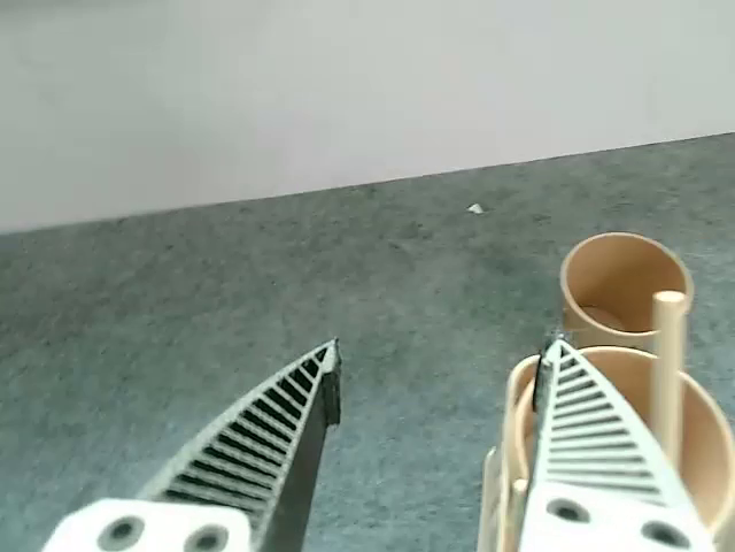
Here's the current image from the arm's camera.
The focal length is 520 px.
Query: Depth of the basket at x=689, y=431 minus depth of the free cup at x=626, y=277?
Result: -169 mm
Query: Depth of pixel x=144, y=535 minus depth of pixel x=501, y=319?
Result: -347 mm
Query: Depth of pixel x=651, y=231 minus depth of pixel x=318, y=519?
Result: 87 mm
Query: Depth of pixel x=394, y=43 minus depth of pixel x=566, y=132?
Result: -81 mm
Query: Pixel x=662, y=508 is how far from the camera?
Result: 73 mm
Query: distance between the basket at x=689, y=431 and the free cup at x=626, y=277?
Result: 189 mm
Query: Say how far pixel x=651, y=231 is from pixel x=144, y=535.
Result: 466 mm
